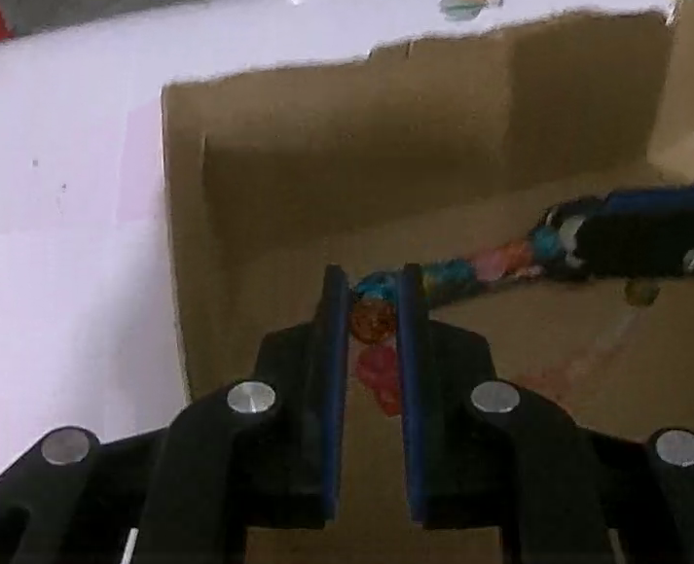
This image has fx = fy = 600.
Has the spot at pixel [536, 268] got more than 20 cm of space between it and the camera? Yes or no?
no
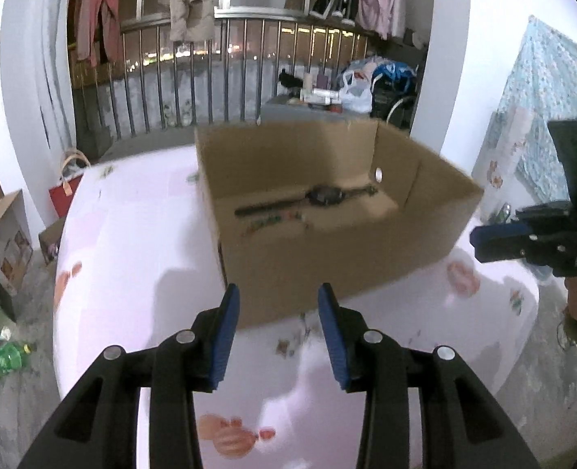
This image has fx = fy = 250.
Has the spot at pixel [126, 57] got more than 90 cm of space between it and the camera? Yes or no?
yes
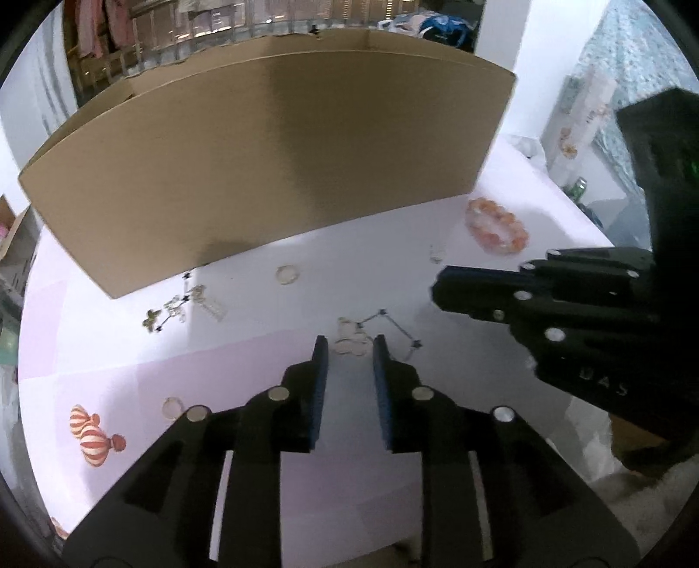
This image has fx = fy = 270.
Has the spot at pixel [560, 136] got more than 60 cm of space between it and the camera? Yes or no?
yes
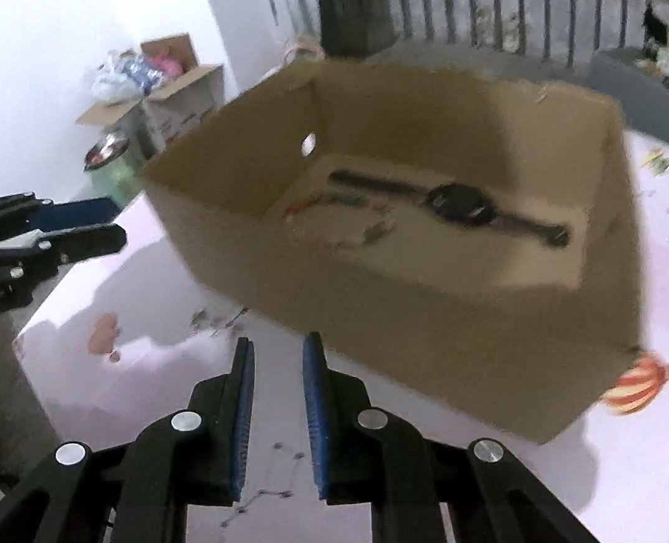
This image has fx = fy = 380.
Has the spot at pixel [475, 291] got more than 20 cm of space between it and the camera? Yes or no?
yes
